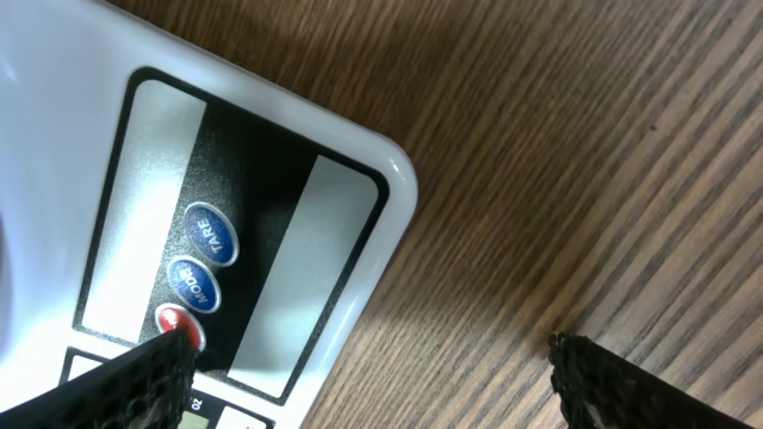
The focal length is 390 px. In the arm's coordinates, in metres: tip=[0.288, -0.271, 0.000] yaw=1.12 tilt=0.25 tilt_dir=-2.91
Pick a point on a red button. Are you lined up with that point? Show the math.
Red button: at (177, 322)
Where the gripper would land: (385, 326)
Gap right in the picture ~ -0.048 m
Gap up in the picture ~ 0.008 m
Picture right, in the arm's axes = (cos(yaw), sin(yaw)) = (cos(1.12), sin(1.12)) = (0.436, 0.900)
Picture up, in the arm's axes = (-sin(yaw), cos(yaw)) = (-0.900, 0.436)
Move = gap right * picture right + gap up * picture up = -0.048 * (0.436, 0.900) + 0.008 * (-0.900, 0.436) = (-0.028, -0.040) m
Target = tip + move = (0.288, -0.271) + (-0.028, -0.040) = (0.260, -0.311) m
Length of the move = sqrt((-0.028)**2 + (-0.040)**2) = 0.049 m
Lined up (within 0.02 m)? 0.049 >= 0.02, so no
